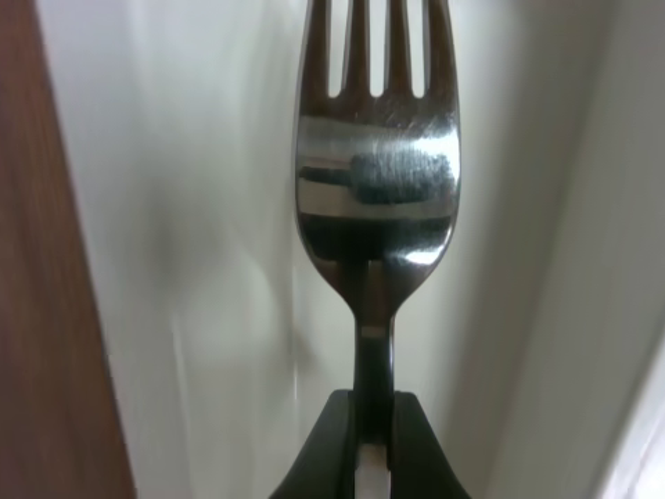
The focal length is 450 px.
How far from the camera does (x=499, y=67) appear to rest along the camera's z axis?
105mm

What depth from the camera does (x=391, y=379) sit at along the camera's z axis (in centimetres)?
8.8

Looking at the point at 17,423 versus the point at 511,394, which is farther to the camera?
the point at 17,423

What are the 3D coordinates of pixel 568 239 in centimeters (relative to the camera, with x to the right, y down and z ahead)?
(6.2, -0.3, 11.3)

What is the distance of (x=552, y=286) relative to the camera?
11.9cm

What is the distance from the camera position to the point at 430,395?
0.483 feet

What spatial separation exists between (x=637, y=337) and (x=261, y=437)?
0.127 metres

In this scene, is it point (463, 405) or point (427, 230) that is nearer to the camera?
point (427, 230)

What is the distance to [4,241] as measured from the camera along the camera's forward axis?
7.34 inches

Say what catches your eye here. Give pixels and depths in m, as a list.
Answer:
- fork (376,154): 0.075 m

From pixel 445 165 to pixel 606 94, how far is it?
0.173 ft

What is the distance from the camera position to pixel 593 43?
0.095 metres

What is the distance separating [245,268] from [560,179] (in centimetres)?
9.3

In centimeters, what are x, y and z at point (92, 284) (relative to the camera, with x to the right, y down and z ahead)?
(-9.2, 1.4, 18.0)

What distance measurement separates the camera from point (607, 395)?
130 mm

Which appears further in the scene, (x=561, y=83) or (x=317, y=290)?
(x=317, y=290)

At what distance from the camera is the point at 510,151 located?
0.111 meters
